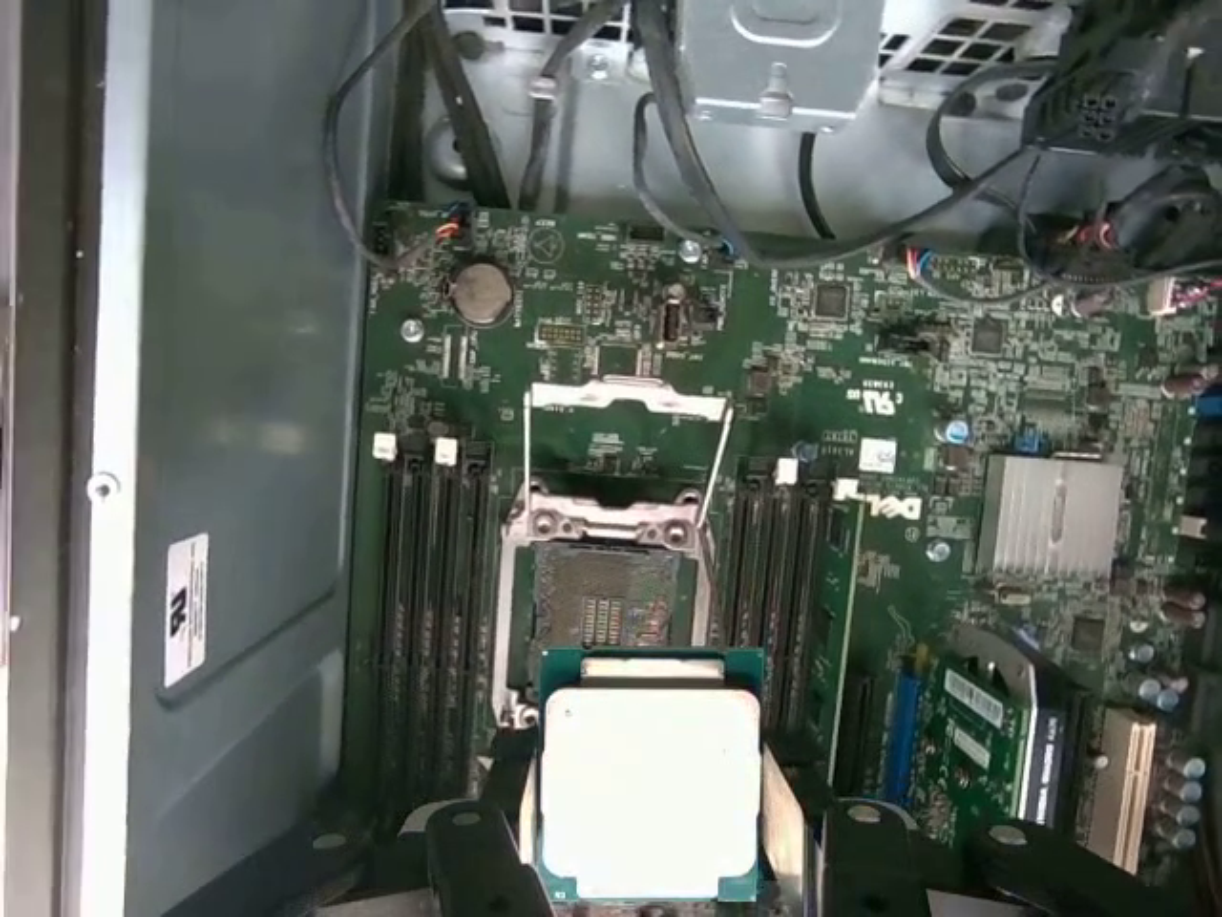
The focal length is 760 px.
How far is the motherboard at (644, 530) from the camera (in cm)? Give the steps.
True span ≈ 30.6 cm
Edge pixels: (353, 515), (1175, 559)
Span in pixels = sqrt((1175 - 353)^2 + (559 - 515)^2) = 823 px
Distance from the camera = focal length * true span / span in pixels = 760 * 30.6 / 823 = 28.3 cm
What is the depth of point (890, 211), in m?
0.28
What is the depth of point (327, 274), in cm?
23.3
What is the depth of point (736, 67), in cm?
18.3
